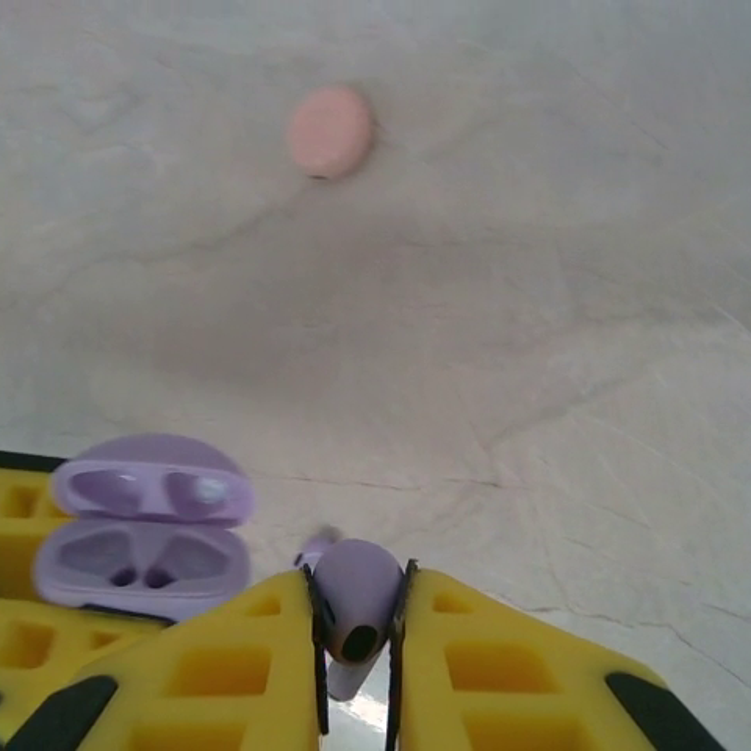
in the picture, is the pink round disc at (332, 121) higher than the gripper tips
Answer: yes
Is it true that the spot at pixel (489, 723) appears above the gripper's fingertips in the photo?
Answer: no
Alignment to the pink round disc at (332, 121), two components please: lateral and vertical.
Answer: 1.1 centimeters to the left, 5.1 centimeters up
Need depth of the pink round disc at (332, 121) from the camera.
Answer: 32.2 centimeters
